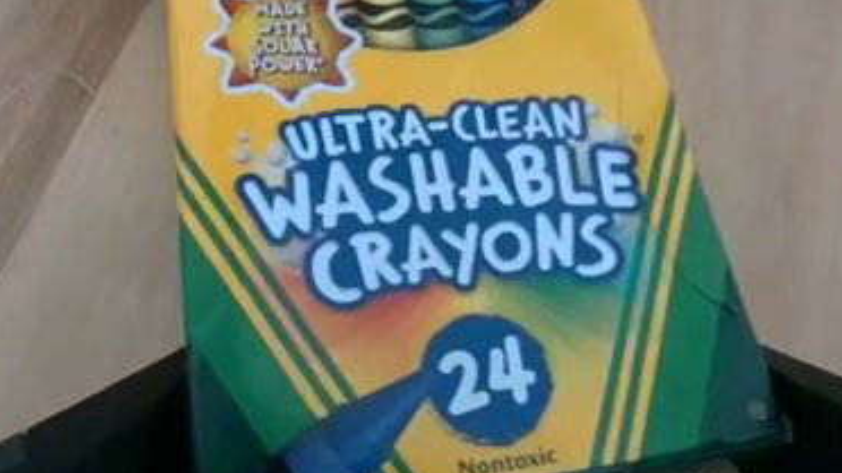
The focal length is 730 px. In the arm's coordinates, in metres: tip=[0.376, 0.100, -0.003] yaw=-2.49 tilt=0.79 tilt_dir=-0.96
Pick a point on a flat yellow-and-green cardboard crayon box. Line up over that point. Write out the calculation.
Flat yellow-and-green cardboard crayon box: pixel (449, 204)
Where the gripper would land: (467, 368)
Gap right in the image ≈ -0.004 m
Gap up in the image ≈ 0.016 m
Image right, in the arm's axes = (cos(yaw), sin(yaw)) = (cos(-2.49), sin(-2.49)) = (-0.795, -0.606)
Image up, in the arm's axes = (-sin(yaw), cos(yaw)) = (0.606, -0.795)
Move = gap right · image right + gap up · image up = -0.004 · (-0.795, -0.606) + 0.016 · (0.606, -0.795) = (0.013, -0.010) m
Target = tip + move = (0.376, 0.100) + (0.013, -0.010) = (0.389, 0.090) m
Distance to move = √(0.013² + (-0.010)²) = 0.016 m
Lined up before moving (within 0.02 m)? 0.016 < 0.02, so yes
